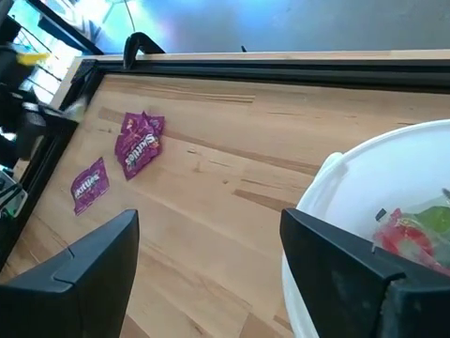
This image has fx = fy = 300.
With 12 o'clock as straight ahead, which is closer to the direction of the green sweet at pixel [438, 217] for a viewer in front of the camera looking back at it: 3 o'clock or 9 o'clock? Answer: 9 o'clock
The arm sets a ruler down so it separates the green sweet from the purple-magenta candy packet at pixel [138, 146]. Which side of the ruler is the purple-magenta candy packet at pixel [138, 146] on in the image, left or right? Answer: left
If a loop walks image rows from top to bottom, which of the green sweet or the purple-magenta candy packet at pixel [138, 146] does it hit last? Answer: the green sweet
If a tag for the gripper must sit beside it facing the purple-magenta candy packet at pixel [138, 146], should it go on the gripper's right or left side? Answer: left
